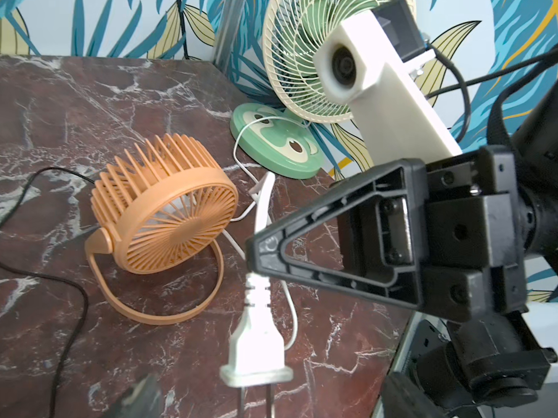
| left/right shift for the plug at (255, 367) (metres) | left by 0.006 |
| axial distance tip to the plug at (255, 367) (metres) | 0.014 |
